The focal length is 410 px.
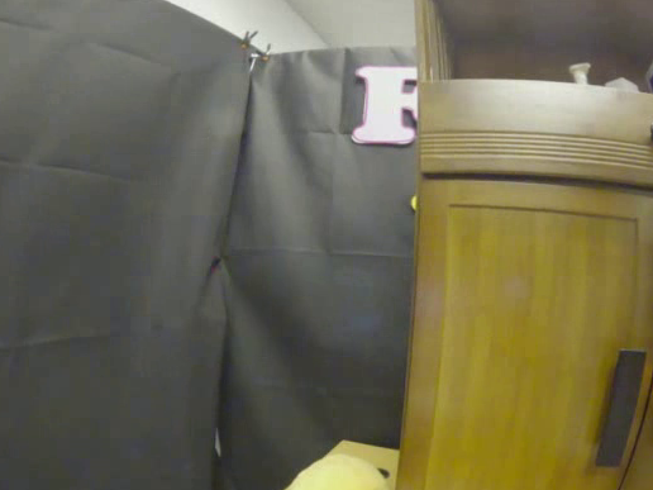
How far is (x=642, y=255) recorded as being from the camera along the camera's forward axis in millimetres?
369

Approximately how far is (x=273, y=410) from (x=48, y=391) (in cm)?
64.6

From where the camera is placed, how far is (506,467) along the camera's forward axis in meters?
0.398

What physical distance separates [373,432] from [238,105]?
1.214m

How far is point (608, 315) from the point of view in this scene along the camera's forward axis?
1.240 ft

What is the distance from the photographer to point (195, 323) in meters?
0.992

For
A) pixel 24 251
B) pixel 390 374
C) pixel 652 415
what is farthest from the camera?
pixel 390 374

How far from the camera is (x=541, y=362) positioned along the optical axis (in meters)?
0.404

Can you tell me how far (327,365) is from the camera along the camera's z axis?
3.509 ft

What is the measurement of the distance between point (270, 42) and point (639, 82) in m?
1.350

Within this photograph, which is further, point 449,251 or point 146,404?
point 146,404

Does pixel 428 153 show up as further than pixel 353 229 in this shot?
No

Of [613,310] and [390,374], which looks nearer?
[613,310]

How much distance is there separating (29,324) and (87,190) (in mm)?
348

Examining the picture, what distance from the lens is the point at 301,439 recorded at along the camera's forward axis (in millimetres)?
1044

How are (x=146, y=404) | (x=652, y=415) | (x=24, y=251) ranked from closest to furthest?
(x=652, y=415)
(x=24, y=251)
(x=146, y=404)

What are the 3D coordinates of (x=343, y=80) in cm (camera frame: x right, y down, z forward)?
(4.5, -62.1, 122.8)

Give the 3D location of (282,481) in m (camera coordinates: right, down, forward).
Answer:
(-0.148, 0.804, 1.024)

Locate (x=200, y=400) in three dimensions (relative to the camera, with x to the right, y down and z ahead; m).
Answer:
(-0.340, 0.446, 0.947)

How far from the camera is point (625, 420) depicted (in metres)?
0.331

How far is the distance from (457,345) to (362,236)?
69.0 cm

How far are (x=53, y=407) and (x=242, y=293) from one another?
2.099 feet

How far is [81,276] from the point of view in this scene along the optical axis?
755mm
